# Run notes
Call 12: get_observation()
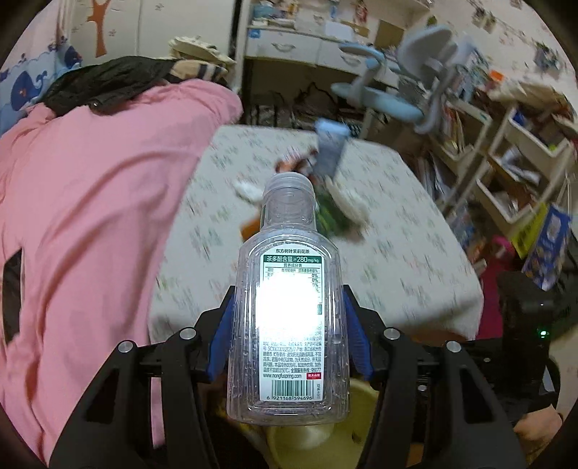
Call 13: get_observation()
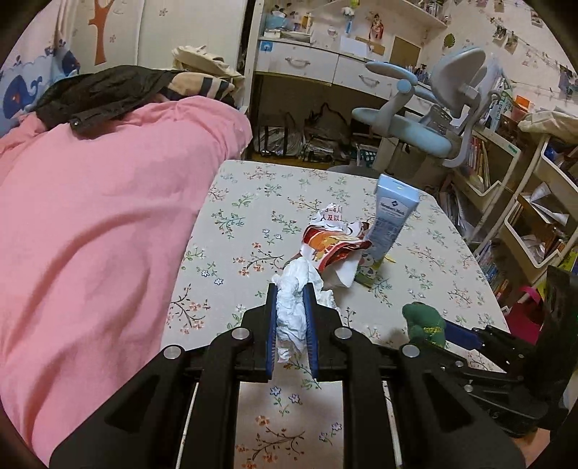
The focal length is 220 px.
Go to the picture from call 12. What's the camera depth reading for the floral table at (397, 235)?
~33.6 centimetres.
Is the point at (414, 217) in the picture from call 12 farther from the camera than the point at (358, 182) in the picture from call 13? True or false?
False.
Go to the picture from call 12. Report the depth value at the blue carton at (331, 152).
~30.4 centimetres.
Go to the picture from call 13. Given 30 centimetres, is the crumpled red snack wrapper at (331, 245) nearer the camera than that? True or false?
True.
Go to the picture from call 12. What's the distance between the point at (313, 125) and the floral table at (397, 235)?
~143.7 centimetres.
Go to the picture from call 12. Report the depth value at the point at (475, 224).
~74.3 centimetres.
